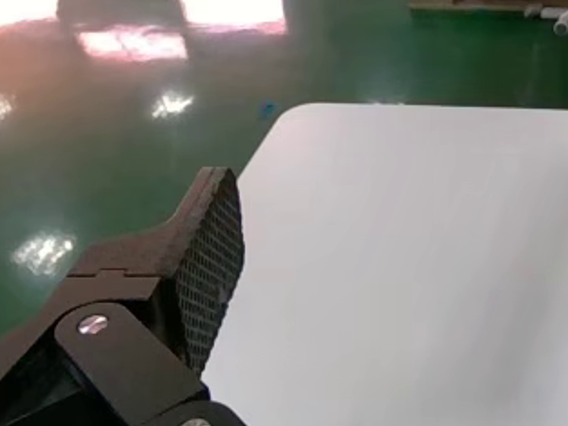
Question: How much distance lies between point (x=516, y=394) and point (x=273, y=359), point to point (cm)?
Answer: 20.2 cm

Question: How far off is point (x=421, y=397) from whoever took this picture (cm)?
Answer: 62.9 cm

Question: Estimate depth: point (x=516, y=394). Measure in cm.
Answer: 61.5 cm

Question: Where along the depth axis is point (x=479, y=354), counting from the camera (cm)?
Answer: 65.1 cm

Question: How far does point (x=273, y=359) lie from the point of view of this shot (cm)?
Answer: 68.1 cm

